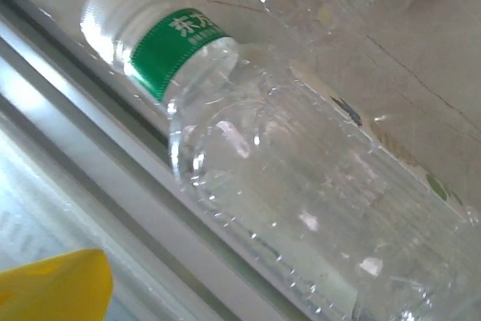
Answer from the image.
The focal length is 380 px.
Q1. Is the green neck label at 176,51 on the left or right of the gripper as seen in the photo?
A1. Left.

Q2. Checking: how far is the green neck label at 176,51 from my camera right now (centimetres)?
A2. 12.8 cm.

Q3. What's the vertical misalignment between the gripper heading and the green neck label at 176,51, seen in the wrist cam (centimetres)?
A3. 3.9 cm up.

